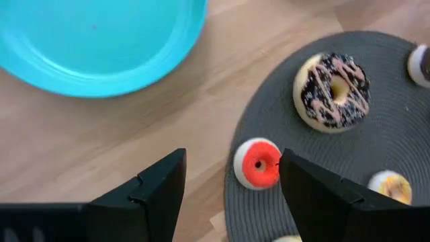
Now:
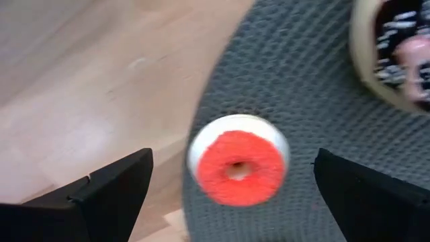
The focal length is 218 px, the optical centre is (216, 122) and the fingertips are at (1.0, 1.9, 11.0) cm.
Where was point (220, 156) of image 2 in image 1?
[252, 156]
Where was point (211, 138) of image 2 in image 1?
[247, 147]
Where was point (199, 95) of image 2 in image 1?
[233, 134]
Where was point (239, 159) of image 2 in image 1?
[260, 158]
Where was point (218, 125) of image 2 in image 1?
[248, 142]
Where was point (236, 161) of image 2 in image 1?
[260, 157]
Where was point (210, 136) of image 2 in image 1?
[246, 146]
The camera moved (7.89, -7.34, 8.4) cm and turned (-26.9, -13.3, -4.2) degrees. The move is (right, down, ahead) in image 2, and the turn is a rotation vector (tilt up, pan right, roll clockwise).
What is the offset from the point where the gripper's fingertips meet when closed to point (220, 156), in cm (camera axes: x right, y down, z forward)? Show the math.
Match in image 1: (252, 156)
Lens distortion: small
Corrected for the turn = (252, 156) rotated by (26.9, 13.3, 4.2) degrees = (312, 54)
Shift in y = 54 − 156 = -102 px
Pixels from centre = 54 − 122 = -68 px
Depth = (focal length × move down − pixels from centre × move ahead) / shift = (218 × (-7.34) − (-68) × 8.4) / (-102) = (-1600.12 − (-571.2)) / (-102) = -1028.92 / (-102) = 10.1 cm
Right of the camera = (x − centre x) × depth / focal length = (220 − 216) × 10.1 / 218 = 0.2 cm
Down from the camera = (y − centre y) × depth / focal length = (156 − 122) × 10.1 / 218 = 1.6 cm
Offset = (right, down, depth) − fingertips = (0.2, 1.6, 10.1) − (1.0, 1.9, 11.0) = (-0.8, -0.3, -0.9) cm
If I closed now, would that point be between the fingertips? yes
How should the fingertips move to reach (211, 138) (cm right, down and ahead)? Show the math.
Match in image 1: (247, 147)
Lens distortion: small
Corrected for the turn = (247, 147) rotated by (26.9, 13.3, 4.2) degrees = (308, 44)
Shift in x = 308 − 211 = 97 px
Pixels from centre = 308 − 216 = 92 px
Depth = (focal length × move right − pixels from centre × move ahead) / shift = (218 × 7.89 − 92 × 8.4) / 97 = (1720.02 − 772.8) / 97 = 947.22 / 97 = 9.8 cm
Right of the camera = (x − centre x) × depth / focal length = (211 − 216) × 9.8 / 218 = -0.2 cm
Down from the camera = (y − centre y) × depth / focal length = (138 − 122) × 9.8 / 218 = 0.7 cm
Offset = (right, down, depth) − fingertips = (-0.2, 0.7, 9.8) − (1.0, 1.9, 11.0) = (-1.2, -1.2, -1.2) cm
If I closed now, would that point be between the fingertips? maybe
